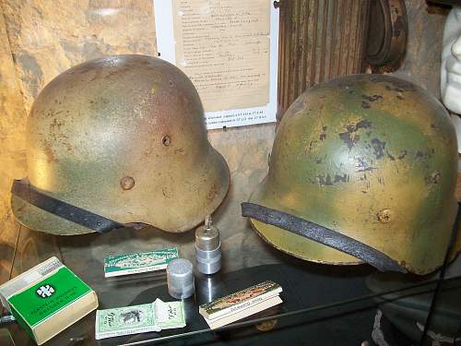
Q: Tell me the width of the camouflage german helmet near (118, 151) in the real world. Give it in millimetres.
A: 228 millimetres
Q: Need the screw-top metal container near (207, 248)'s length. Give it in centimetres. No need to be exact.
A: 7 centimetres
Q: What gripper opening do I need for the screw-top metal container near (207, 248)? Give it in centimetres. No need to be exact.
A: 3 centimetres
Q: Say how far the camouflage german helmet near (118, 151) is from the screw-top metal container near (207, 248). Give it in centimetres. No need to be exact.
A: 18 centimetres
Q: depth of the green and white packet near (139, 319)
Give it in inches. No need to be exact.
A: 31 inches
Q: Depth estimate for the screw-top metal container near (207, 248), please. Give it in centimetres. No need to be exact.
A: 86 centimetres
